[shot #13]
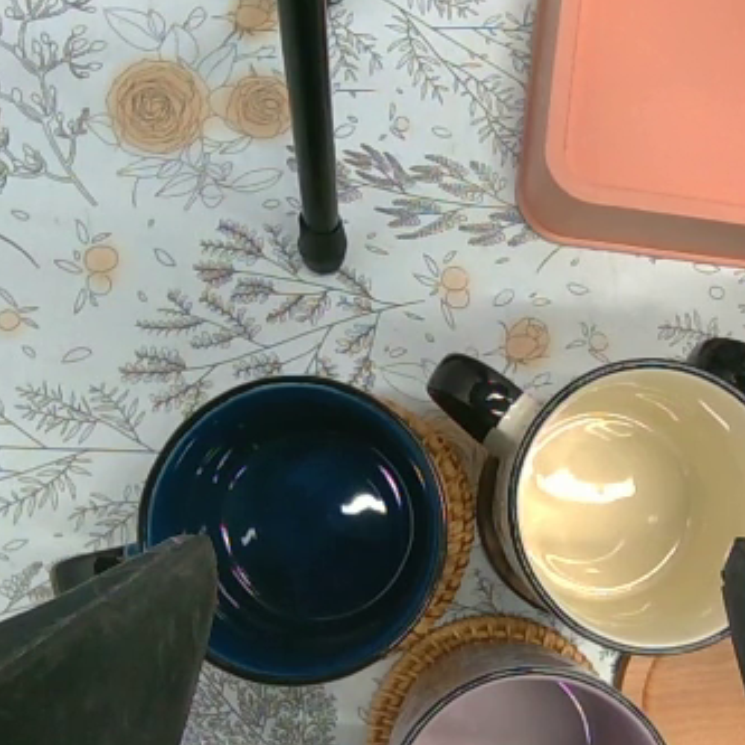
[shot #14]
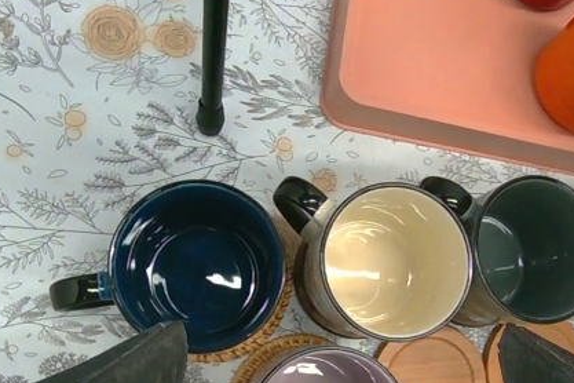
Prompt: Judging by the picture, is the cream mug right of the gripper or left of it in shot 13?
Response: right

